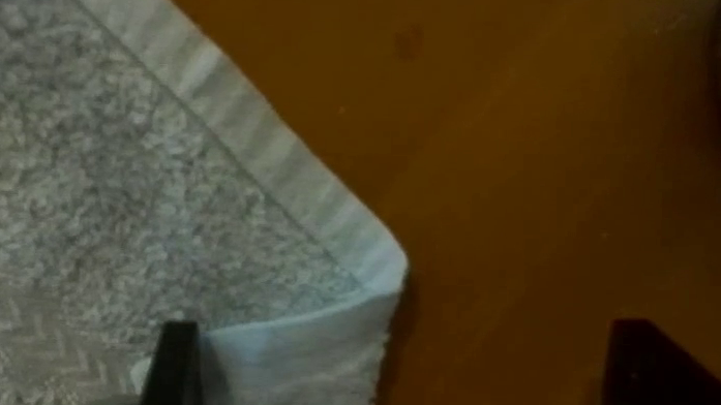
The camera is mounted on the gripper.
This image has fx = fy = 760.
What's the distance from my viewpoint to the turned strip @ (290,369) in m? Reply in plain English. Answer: Relative to the camera, the turned strip @ (290,369) sits at a depth of 0.168 meters.
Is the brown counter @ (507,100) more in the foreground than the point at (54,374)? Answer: no
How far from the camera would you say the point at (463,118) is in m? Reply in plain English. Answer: From the viewpoint of this photo, the point at (463,118) is 0.179 meters away.
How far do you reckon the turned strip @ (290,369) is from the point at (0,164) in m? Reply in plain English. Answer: The turned strip @ (290,369) and the point at (0,164) sit about 0.075 meters from each other.
